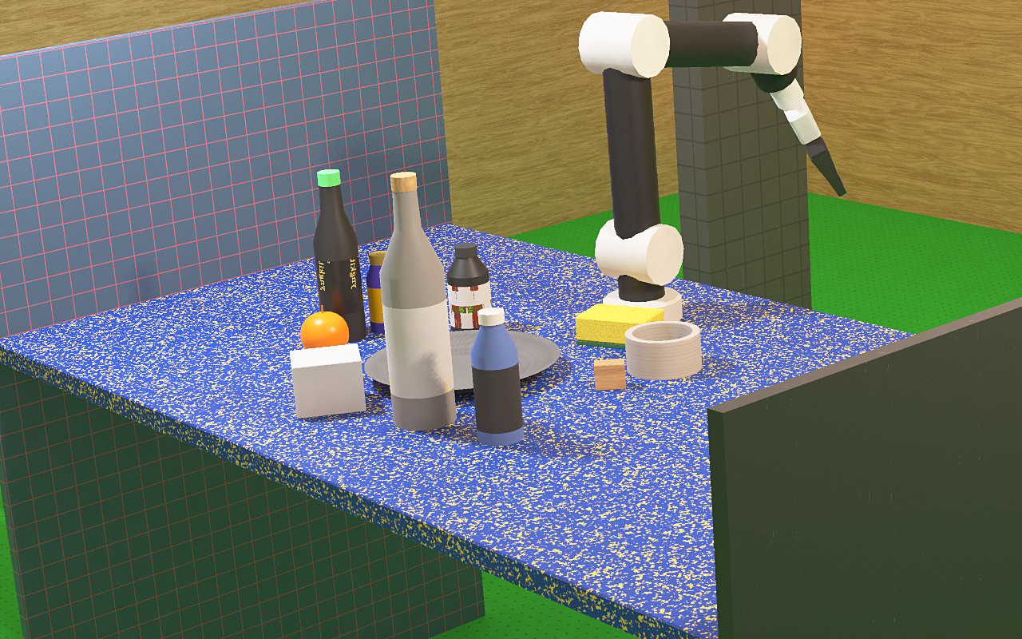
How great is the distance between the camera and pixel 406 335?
2527mm

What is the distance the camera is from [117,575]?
3.263 metres

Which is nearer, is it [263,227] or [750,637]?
[750,637]

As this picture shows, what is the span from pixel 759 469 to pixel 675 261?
3.353ft

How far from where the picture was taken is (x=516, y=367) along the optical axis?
247.6cm

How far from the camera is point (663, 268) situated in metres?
2.871

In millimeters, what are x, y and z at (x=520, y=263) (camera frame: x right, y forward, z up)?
(14, 3262, 85)

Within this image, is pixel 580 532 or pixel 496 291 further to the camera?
pixel 496 291

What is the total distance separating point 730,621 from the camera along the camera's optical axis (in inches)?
74.95

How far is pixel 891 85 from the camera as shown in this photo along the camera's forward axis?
6164mm

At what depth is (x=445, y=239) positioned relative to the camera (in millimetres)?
3437

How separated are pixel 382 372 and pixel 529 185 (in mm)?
3602

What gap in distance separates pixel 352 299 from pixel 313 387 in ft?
1.019

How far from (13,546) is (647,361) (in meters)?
1.047

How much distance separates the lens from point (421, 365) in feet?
8.319

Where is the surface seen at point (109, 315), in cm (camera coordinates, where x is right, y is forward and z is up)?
(-58.4, 315.1, 0.6)

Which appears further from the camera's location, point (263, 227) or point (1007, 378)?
point (263, 227)

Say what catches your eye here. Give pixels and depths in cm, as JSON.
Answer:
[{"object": "block", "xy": [609, 375], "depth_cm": 264.7}]
